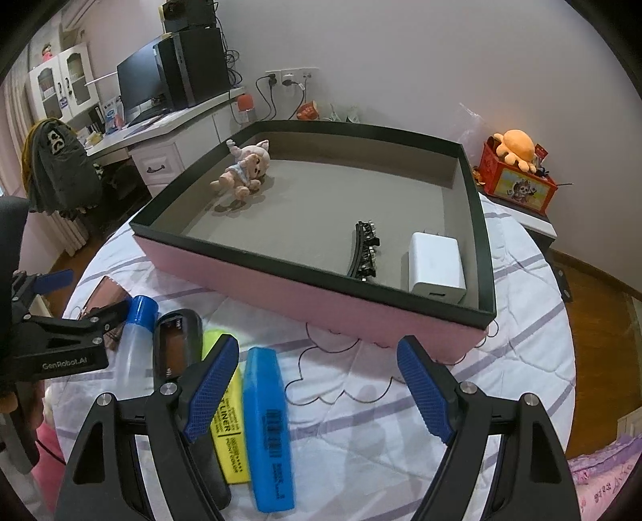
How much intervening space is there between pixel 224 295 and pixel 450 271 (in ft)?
0.555

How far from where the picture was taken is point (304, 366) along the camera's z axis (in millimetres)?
149

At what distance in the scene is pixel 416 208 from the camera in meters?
0.234

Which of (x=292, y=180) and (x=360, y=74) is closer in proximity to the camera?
(x=292, y=180)

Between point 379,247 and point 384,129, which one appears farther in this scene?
point 384,129

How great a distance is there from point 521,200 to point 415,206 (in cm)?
88.9

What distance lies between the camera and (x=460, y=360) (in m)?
0.139

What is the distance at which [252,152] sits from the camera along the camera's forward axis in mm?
243

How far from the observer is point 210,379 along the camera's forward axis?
0.081 metres

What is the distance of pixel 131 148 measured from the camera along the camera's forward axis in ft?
2.357

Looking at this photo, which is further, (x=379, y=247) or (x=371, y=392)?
(x=379, y=247)

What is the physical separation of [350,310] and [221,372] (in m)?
0.075

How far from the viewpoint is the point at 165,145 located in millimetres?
680

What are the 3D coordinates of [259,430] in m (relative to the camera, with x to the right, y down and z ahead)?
(-0.030, 0.083, 0.111)

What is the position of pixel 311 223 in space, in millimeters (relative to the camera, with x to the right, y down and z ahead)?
(-4, -48, 227)

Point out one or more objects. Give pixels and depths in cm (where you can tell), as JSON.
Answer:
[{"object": "pink box", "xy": [304, 296], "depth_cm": 14.2}, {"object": "orange plush", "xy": [517, 144]}, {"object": "white charger", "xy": [435, 263], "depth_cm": 15.9}, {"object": "blue highlighter", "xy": [269, 425], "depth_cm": 11.4}, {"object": "black clip", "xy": [363, 250], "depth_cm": 18.7}, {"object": "doll", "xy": [244, 170], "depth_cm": 24.1}]

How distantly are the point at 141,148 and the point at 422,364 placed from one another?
3.582 feet

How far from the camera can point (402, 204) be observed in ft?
0.782
